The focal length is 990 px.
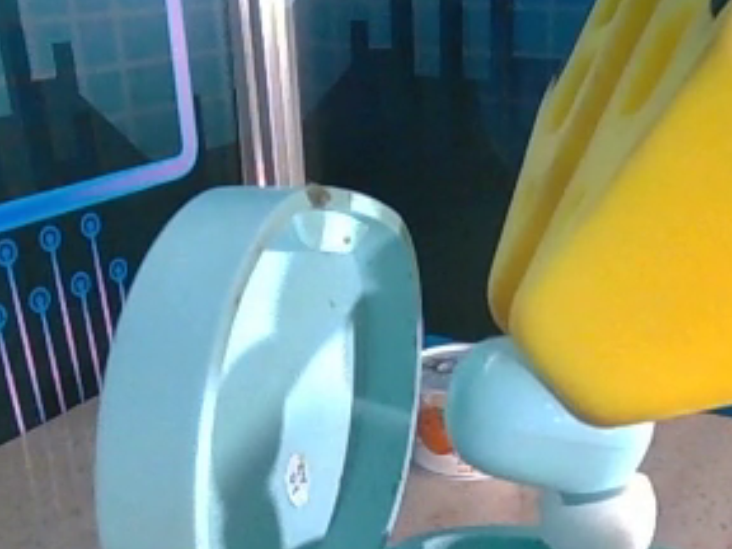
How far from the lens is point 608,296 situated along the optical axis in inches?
3.25

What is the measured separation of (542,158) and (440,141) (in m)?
0.715

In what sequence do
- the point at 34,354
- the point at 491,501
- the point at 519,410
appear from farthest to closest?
the point at 34,354
the point at 491,501
the point at 519,410

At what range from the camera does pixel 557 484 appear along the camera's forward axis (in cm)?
9.2

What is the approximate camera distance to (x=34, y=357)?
719mm

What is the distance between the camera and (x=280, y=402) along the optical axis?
0.091 metres

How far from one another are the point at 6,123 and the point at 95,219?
9.8 centimetres

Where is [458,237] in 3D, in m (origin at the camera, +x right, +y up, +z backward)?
(0.079, 0.030, -0.833)

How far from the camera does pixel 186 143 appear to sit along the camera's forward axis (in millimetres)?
825

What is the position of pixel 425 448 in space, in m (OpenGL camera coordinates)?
(0.038, -0.110, -0.620)

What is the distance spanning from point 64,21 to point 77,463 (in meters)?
0.296

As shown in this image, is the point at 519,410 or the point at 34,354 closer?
the point at 519,410

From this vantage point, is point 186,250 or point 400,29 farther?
point 400,29

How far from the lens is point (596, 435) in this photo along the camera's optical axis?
0.300ft

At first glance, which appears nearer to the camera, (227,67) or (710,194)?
(710,194)

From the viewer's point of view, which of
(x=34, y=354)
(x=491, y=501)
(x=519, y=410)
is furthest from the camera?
(x=34, y=354)

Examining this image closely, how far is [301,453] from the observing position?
9.5 cm

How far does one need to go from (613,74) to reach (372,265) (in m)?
0.032

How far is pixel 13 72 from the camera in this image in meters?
0.687

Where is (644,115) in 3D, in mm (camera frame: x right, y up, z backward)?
(22, 13, -77)

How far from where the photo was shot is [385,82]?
2.716ft

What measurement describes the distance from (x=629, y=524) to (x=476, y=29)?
2.350ft

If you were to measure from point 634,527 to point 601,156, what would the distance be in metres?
0.036
